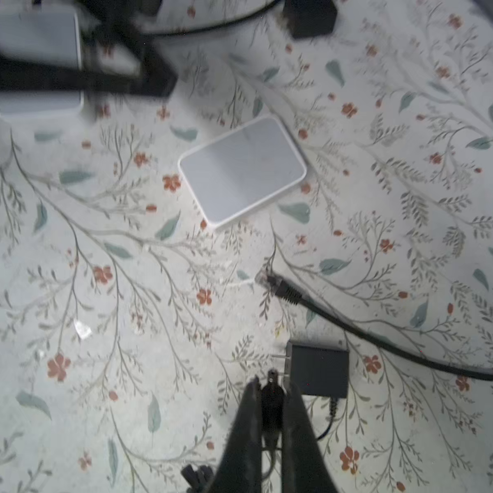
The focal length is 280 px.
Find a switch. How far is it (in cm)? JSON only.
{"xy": [240, 171], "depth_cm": 24.9}
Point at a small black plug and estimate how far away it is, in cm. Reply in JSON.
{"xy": [271, 395], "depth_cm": 8.5}
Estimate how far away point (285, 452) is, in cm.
6.7
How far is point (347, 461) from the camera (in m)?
0.236
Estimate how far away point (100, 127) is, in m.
0.263
